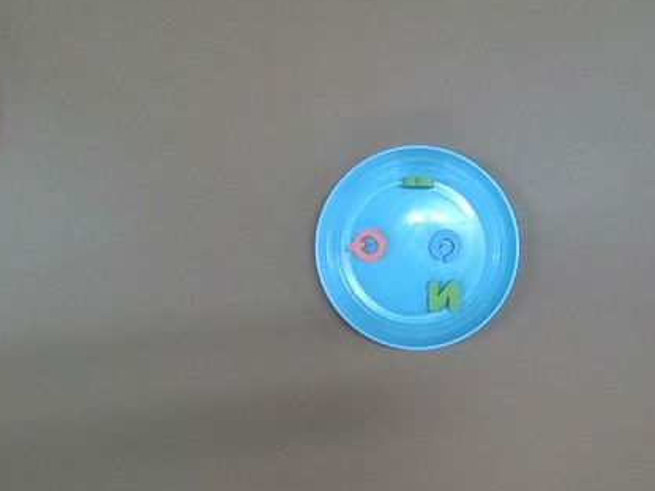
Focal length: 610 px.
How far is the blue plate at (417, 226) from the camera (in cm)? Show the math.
True size ≈ 19.8 cm
Edge pixels: (417, 146), (417, 349)
Size in the image = 349 - 146 = 203 px
Distance = focal length × true size / size in the image = 610 × 19.8 / 203 = 59.5 cm
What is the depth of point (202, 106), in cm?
60.6
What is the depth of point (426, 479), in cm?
63.8
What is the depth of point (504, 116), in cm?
60.2
